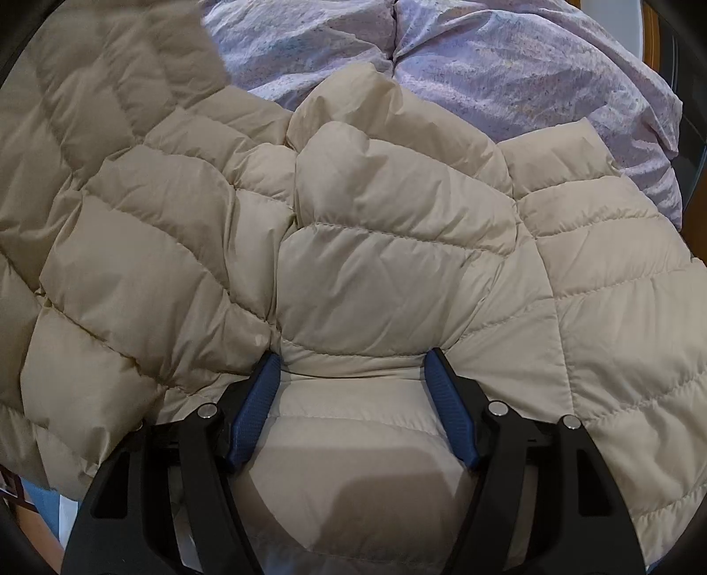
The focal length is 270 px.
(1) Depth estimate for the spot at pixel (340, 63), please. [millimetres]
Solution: 279 millimetres
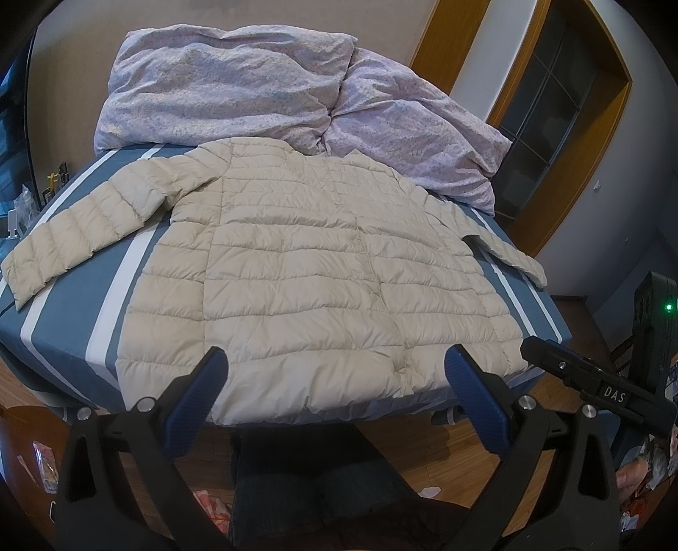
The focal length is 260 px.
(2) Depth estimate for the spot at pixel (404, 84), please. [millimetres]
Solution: 525 millimetres
